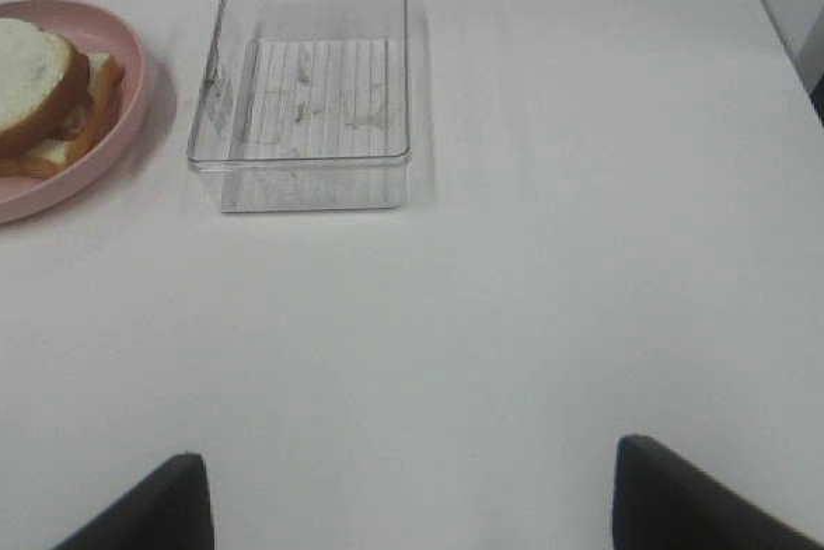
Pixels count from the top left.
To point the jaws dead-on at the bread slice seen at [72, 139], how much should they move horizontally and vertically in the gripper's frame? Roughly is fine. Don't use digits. Twenty-one centimetres left / one centimetre up.
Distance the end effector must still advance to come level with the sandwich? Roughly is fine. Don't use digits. Thirty-six centimetres.
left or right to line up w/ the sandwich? Left.
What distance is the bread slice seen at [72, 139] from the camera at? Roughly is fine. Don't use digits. Forty-six centimetres.
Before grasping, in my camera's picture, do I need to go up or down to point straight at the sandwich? Up.
